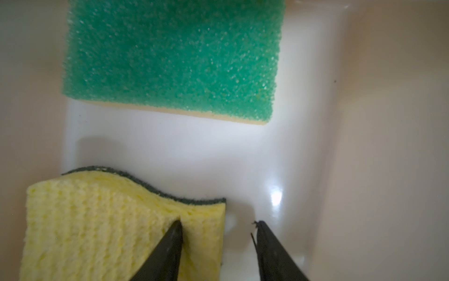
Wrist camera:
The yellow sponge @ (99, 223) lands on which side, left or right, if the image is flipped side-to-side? right
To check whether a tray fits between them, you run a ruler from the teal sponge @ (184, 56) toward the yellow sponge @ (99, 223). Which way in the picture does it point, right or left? left
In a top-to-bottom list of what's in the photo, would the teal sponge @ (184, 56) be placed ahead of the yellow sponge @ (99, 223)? yes
